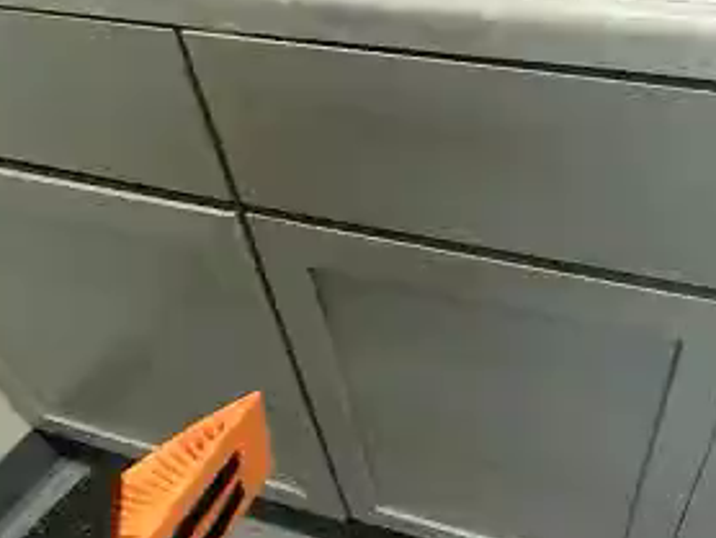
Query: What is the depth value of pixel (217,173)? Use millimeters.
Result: 568
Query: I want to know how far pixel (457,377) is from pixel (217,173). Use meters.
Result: 0.291
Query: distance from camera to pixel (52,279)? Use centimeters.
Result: 82.3
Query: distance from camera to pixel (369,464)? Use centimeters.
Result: 82.8
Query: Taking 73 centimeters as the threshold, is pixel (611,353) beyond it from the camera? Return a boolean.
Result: false
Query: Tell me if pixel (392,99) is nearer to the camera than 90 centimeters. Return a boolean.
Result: true
